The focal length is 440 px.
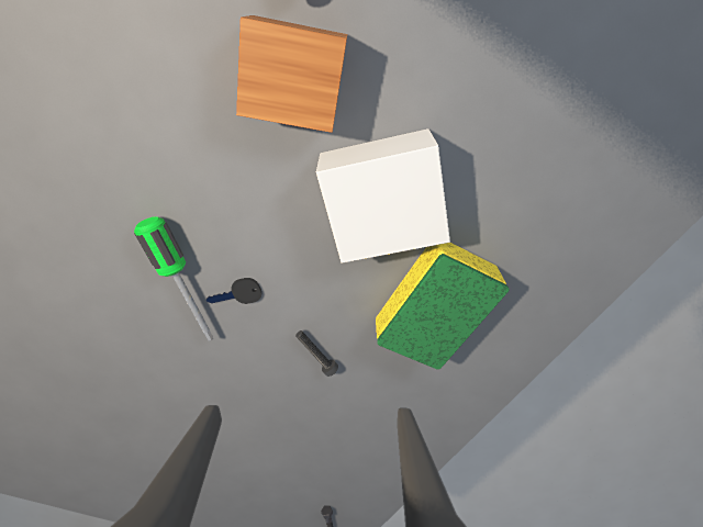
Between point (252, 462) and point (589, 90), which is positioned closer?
point (589, 90)

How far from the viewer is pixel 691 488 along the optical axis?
1891mm

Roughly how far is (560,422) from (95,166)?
1809 millimetres

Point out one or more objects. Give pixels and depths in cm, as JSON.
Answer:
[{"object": "screwdriver", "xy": [167, 259], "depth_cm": 33.3}, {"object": "box", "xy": [385, 195], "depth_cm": 28.5}, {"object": "key", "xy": [240, 292], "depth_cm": 37.3}, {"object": "block", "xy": [289, 73], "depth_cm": 25.2}, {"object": "sponge", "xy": [439, 304], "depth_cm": 33.9}, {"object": "bolt", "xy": [320, 357], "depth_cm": 40.1}]

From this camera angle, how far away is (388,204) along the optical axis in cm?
28.8

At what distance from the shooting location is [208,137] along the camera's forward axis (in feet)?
1.009

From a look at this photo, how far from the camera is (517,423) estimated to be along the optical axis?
5.492ft

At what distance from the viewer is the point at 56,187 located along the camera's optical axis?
327 millimetres

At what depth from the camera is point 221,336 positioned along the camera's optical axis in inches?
15.84

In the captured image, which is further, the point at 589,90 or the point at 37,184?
the point at 37,184

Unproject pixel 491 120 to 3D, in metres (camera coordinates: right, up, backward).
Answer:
(0.097, 0.099, -0.301)

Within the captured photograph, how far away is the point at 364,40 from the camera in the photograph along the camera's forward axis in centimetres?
27.5

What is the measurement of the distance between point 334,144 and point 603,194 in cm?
20.7

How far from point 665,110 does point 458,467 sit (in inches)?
71.29

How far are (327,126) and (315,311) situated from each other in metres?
0.175

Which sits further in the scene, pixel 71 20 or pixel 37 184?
pixel 37 184

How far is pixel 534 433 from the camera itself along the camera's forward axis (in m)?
1.704

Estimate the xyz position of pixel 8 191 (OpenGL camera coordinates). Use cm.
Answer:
(-25.9, 5.4, -32.9)
